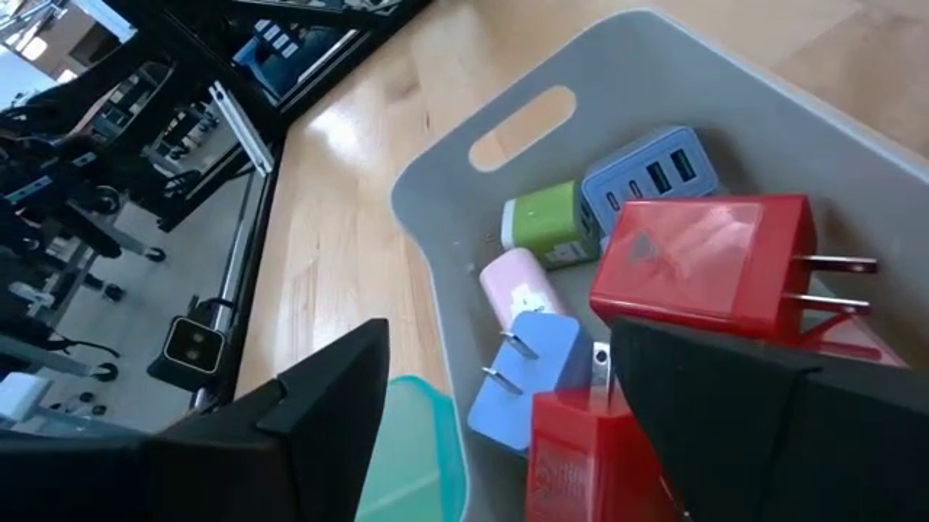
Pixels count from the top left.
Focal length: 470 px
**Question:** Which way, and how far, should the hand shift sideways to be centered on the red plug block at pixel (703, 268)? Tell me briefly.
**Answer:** Estimate: 2.4 inches right.

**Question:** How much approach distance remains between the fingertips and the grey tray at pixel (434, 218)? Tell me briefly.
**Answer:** 5.2 inches in the pointing direction.

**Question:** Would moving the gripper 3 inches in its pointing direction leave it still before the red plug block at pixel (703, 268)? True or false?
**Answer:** false

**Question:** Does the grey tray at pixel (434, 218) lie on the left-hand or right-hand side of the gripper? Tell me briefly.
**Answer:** Confirmed: left.

